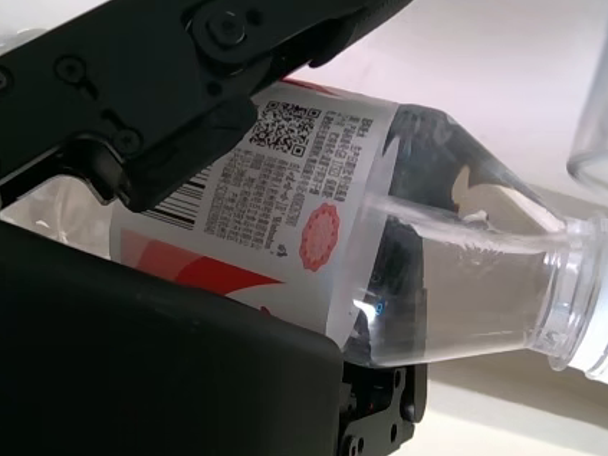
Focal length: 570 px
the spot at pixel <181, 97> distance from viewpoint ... 7.9 centimetres
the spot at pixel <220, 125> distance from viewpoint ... 8.5 centimetres
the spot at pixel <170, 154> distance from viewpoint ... 8.1 centimetres
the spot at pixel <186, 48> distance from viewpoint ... 8.0 centimetres
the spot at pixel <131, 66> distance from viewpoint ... 7.6 centimetres
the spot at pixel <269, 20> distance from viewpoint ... 8.4 centimetres
